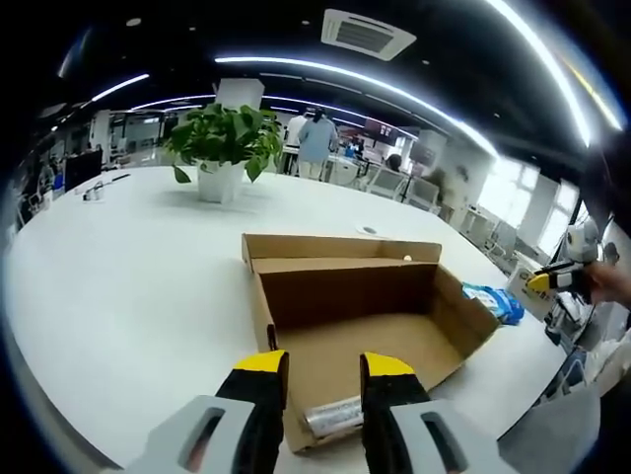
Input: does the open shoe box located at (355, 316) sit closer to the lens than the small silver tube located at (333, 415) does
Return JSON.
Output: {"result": false}
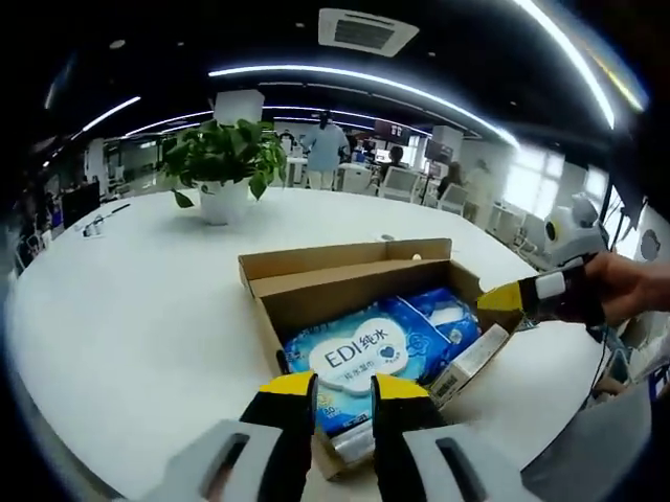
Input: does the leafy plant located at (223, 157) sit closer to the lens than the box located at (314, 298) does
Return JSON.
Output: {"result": false}
